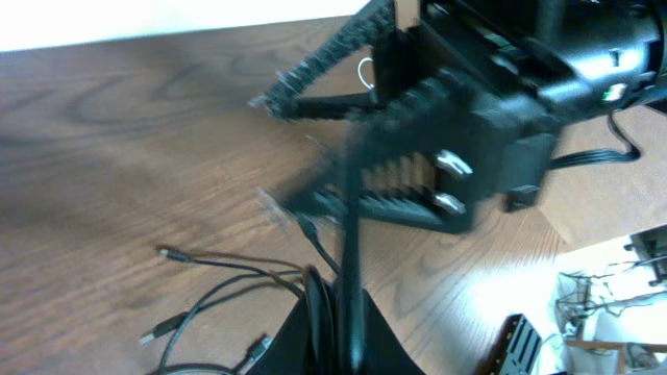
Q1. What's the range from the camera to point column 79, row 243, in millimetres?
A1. 351 mm

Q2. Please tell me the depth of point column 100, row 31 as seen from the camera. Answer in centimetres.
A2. 46 cm

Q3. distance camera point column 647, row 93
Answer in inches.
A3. 6 in

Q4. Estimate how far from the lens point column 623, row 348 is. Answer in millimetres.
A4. 1906 mm

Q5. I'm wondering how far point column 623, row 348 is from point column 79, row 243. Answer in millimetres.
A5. 2603 mm

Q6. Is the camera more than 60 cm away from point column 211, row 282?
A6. no

